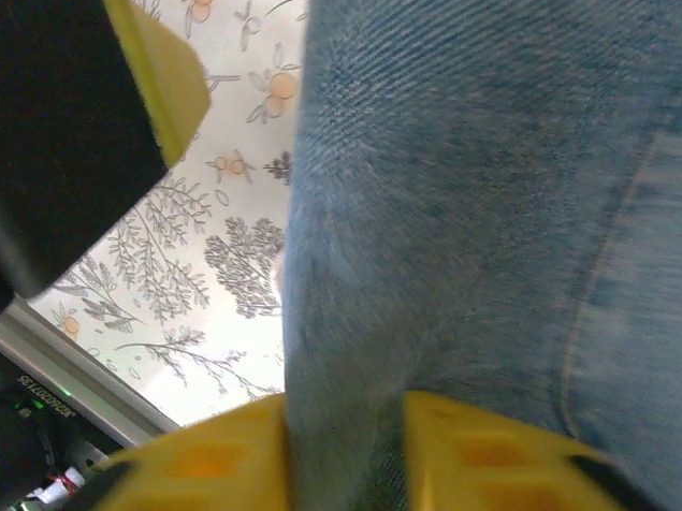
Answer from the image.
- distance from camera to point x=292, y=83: 19 cm
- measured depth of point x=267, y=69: 19 cm
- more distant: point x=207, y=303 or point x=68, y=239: point x=207, y=303
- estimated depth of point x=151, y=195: 22 cm
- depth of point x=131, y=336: 24 cm
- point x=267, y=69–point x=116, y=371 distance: 19 cm
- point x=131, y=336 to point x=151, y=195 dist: 8 cm
